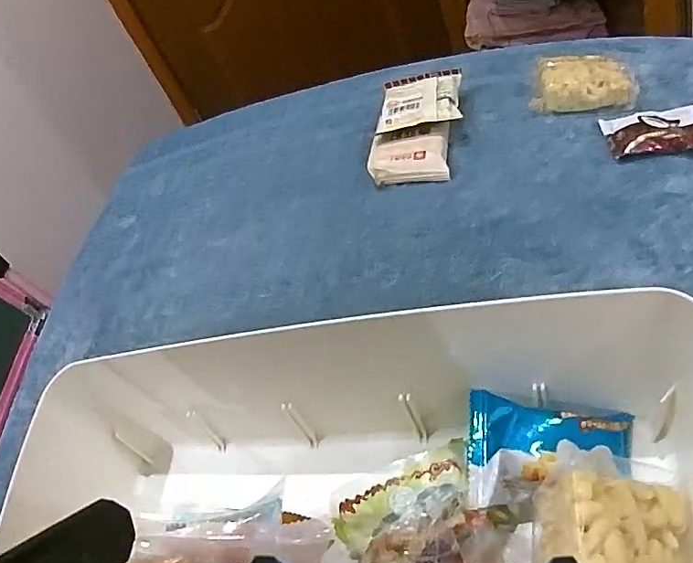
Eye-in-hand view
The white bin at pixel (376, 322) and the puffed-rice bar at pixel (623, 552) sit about twelve centimetres from each other.
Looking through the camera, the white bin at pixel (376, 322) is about twenty-one centimetres away.
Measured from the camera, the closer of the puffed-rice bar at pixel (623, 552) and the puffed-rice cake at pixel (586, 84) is the puffed-rice bar.
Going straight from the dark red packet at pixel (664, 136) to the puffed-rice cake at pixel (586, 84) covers eight centimetres.
